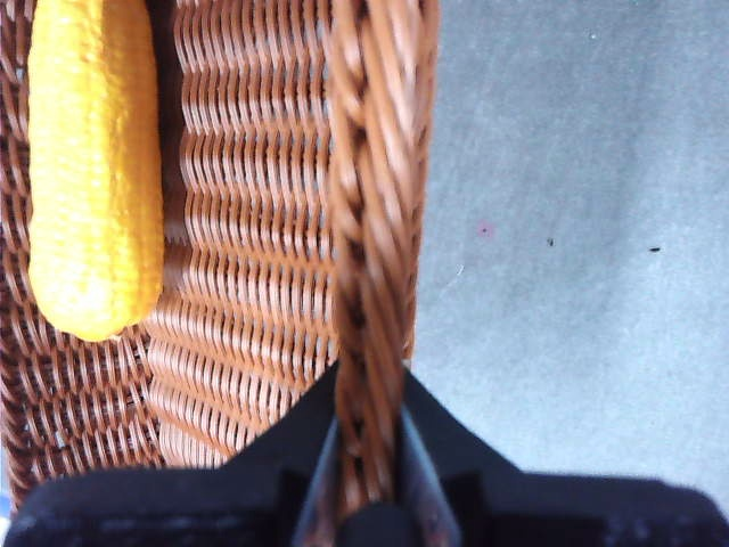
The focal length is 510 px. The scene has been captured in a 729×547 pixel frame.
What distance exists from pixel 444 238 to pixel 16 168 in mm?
216

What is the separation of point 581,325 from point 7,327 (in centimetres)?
28.4

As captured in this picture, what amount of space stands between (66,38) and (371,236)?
152 mm

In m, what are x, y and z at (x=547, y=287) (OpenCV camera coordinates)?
(0.101, 0.009, 0.299)

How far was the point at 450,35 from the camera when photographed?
0.983ft

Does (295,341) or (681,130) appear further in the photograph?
(681,130)

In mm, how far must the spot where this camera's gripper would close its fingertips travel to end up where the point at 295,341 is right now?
55

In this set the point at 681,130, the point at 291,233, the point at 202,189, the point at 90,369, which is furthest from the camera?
the point at 681,130

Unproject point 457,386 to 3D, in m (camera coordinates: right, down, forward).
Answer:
(0.052, 0.071, 0.318)

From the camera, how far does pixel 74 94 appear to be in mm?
178

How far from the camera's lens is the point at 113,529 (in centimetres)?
5.2

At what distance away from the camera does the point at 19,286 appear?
21.6cm

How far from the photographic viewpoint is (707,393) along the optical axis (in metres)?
0.282

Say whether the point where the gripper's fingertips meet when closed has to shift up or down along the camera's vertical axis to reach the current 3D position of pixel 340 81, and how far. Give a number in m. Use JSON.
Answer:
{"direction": "up", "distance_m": 0.060}

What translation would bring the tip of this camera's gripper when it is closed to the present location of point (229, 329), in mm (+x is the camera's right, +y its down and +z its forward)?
(-56, -3, 67)

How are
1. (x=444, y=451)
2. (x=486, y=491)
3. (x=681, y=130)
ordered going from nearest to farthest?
(x=486, y=491), (x=444, y=451), (x=681, y=130)

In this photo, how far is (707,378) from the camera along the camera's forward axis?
0.923 ft

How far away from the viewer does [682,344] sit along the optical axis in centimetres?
28.3

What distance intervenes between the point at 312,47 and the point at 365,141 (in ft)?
0.283

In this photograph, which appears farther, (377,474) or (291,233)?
(291,233)

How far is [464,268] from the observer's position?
31.0 centimetres

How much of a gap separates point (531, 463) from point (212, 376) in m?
0.203

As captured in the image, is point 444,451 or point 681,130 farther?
point 681,130

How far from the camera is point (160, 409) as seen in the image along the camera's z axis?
234mm

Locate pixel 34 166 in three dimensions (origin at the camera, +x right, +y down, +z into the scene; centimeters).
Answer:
(-12.2, -3.8, 18.6)

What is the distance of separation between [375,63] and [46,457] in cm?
22.2

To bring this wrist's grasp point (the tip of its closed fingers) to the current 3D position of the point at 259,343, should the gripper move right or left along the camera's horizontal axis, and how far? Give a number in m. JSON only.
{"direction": "left", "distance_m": 0.043}
